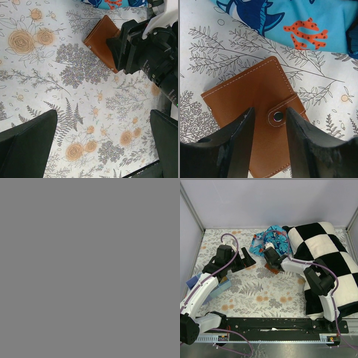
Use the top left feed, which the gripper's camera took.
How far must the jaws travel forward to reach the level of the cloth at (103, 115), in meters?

The approach depth from the fingertips to the cloth at (103, 115) is about 0.117 m.

